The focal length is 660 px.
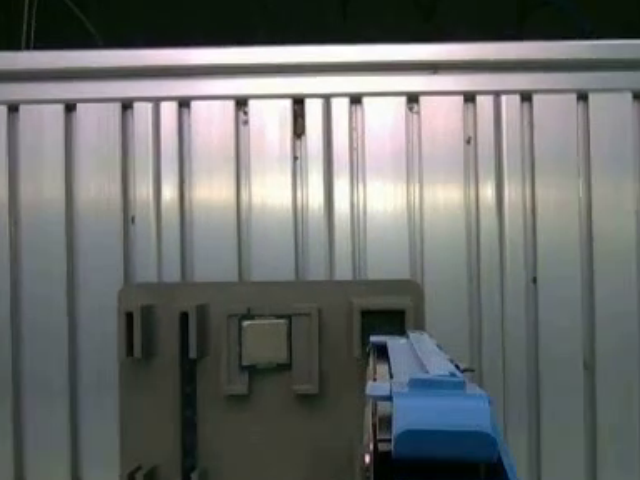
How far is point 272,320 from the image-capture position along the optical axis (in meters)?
0.446

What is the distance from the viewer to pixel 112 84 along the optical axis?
480 mm

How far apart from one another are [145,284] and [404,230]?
18.0cm

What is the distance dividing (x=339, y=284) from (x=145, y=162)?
0.160 m

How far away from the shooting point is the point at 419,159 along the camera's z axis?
464 millimetres

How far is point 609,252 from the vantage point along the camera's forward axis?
448 mm

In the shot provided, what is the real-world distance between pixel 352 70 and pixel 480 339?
0.687ft

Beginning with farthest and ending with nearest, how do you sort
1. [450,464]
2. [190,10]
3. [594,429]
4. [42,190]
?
[190,10] → [42,190] → [594,429] → [450,464]

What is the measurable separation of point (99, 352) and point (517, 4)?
112.1cm

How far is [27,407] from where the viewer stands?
1.547 ft

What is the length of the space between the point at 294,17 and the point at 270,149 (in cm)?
92.7

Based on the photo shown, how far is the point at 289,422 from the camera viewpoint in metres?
0.448

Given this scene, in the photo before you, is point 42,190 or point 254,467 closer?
point 254,467

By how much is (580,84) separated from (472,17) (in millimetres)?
908

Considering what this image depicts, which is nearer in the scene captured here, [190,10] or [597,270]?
[597,270]

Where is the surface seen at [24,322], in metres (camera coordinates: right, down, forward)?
(-0.205, 0.058, 0.476)

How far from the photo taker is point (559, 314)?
44.8 centimetres

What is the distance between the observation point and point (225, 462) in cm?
45.1

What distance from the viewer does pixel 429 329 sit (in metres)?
0.453

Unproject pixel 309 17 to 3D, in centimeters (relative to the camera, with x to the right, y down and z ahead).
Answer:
(-1.8, -43.3, 131.7)

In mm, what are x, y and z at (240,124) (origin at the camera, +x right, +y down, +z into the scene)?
(-55, -81, 477)

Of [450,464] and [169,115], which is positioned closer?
[450,464]

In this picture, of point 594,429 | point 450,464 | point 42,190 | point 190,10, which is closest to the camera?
point 450,464
